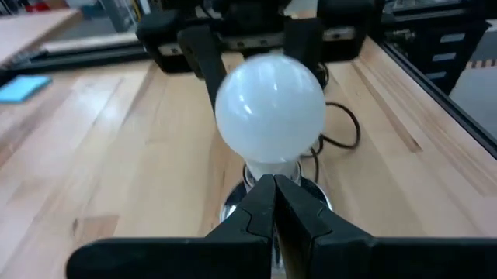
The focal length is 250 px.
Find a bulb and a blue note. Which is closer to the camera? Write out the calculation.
Bulb: pixel (269, 99), depth ≈ 11.6 cm
Blue note: pixel (25, 85), depth ≈ 46.2 cm
Depths: 11.6 < 46.2
Closer to the camera: bulb
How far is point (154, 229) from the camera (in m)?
0.233
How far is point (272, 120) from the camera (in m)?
0.116
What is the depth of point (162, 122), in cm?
35.1
